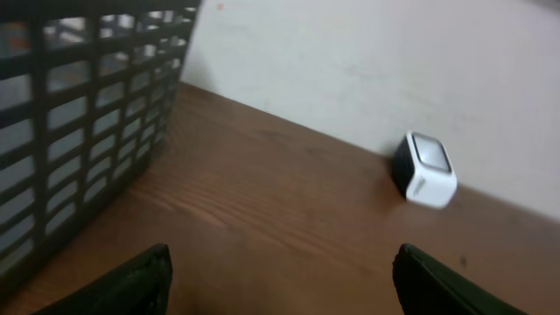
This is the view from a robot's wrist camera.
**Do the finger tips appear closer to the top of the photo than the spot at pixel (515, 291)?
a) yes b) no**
a

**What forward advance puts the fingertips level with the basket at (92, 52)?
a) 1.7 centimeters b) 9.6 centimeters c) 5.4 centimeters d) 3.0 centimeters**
b

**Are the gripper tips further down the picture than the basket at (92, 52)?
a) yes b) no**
a

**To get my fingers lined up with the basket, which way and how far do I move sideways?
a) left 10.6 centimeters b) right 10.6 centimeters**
a

